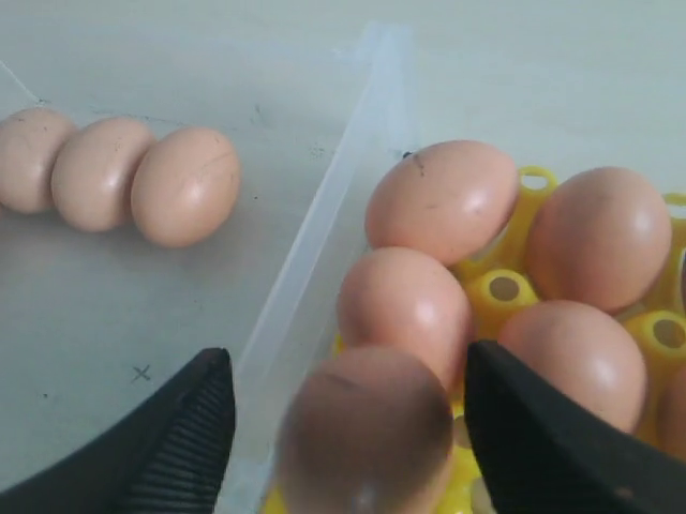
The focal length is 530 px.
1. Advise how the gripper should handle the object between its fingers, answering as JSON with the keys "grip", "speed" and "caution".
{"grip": "light and even on both sides", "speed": "slow", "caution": "the shell may crack if squeezed or knocked against its neighbours"}
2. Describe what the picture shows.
Two dark gripper fingers are positioned around a brown egg at a yellow tray holding more eggs, with a row of three or more eggs on the pale surface to the left.
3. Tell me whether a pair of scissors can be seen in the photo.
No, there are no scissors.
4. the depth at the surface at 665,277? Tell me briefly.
The camera is 170 mm from the surface at 665,277.
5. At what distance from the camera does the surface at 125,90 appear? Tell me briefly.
It's 297 mm away.
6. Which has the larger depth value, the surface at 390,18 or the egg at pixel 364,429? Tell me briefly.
The surface at 390,18 is deeper.
